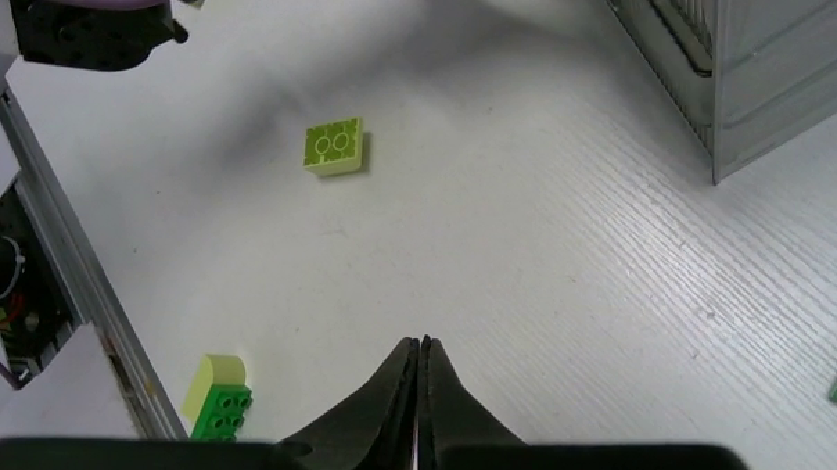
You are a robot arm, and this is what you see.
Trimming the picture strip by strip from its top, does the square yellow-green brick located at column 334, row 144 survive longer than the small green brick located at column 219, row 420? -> no
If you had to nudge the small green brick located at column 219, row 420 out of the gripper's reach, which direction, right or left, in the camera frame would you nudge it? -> left
